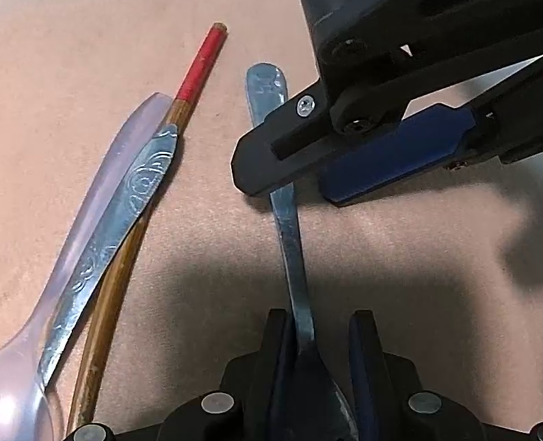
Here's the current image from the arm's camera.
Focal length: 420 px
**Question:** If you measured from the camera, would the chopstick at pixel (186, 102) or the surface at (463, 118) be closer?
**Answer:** surface at (463, 118)

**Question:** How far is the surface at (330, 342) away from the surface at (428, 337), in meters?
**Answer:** 0.031

